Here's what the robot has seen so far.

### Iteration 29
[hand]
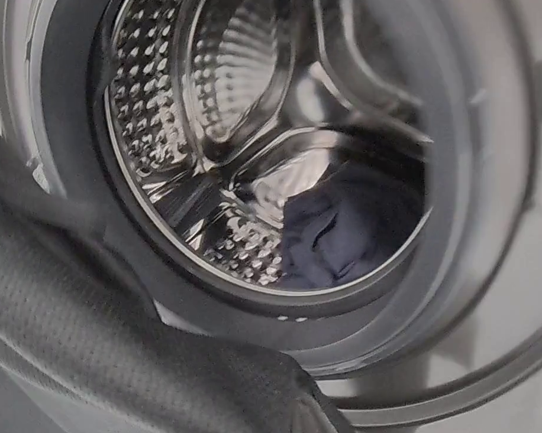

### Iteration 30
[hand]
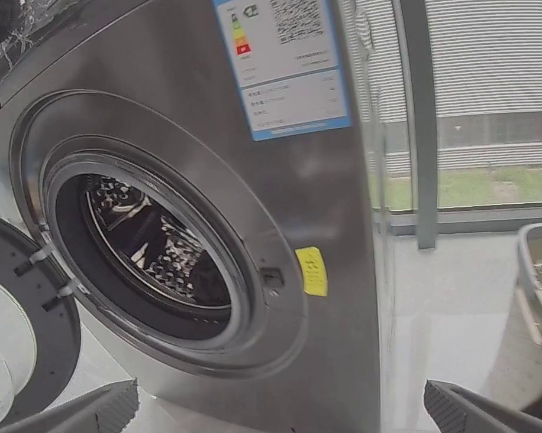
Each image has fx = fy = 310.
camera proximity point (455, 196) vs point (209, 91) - point (209, 91)
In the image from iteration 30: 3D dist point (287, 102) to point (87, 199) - 15.5 inches
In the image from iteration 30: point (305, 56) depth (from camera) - 6.6 inches
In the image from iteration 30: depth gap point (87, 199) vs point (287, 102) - 9.9 inches
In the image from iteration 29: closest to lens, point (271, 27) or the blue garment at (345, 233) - the blue garment at (345, 233)
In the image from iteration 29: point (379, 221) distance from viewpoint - 12.3 inches
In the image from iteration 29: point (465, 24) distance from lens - 3.3 inches
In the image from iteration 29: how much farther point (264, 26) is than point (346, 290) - 5.5 inches
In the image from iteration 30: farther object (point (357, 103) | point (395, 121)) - point (395, 121)
